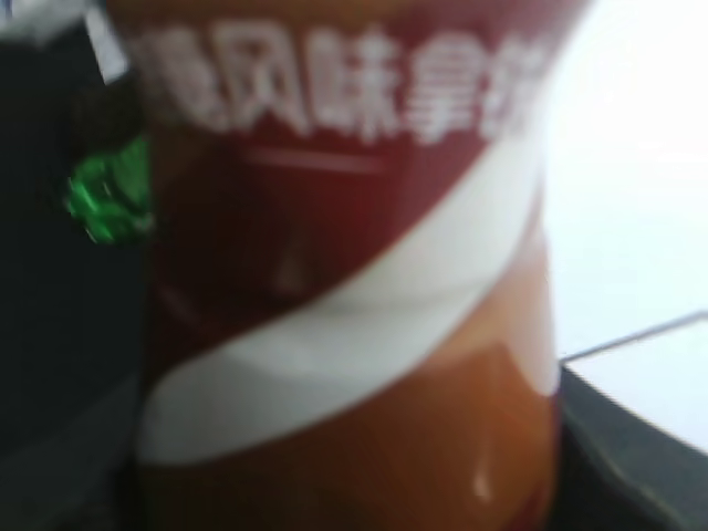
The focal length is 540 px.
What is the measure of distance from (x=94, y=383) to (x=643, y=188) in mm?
419

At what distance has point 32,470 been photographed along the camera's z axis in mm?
67

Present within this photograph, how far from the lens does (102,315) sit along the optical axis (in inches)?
15.24

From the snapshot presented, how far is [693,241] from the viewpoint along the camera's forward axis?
0.425 m

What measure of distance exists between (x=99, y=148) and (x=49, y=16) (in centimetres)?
10.0

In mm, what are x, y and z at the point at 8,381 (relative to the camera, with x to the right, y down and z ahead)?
(-201, 79, 316)

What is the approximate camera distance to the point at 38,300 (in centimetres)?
34.7

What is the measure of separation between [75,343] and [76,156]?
0.135 m

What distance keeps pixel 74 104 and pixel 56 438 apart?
1.258ft

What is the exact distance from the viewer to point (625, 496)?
65 millimetres

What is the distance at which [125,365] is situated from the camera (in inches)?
15.38

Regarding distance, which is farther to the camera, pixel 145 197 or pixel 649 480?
pixel 145 197

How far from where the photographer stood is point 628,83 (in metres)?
0.398

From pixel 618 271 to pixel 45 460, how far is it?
44.2cm

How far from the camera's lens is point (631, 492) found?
0.064 m

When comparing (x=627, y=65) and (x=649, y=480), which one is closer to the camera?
(x=649, y=480)

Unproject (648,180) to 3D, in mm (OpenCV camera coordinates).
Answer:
(221, -49, 413)

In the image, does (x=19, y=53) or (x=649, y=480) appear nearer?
(x=649, y=480)

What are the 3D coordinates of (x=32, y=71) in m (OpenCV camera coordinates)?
(-0.225, -0.121, 0.380)

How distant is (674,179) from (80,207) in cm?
43.8

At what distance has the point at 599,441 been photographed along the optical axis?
0.072 meters
